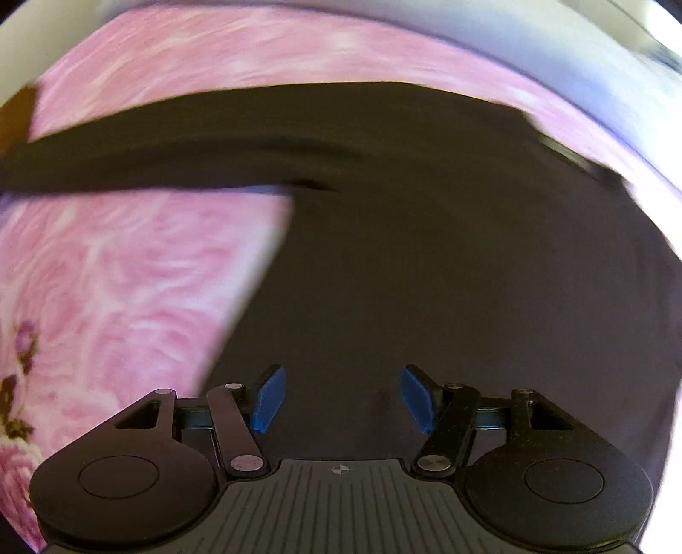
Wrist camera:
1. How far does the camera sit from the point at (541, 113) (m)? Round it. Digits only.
0.31
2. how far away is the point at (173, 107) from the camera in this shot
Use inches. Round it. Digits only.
10
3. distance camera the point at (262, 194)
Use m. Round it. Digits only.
0.23
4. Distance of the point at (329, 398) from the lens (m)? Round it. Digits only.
0.18
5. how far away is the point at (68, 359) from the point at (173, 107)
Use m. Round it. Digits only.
0.26
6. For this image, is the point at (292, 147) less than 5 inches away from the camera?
Nope.
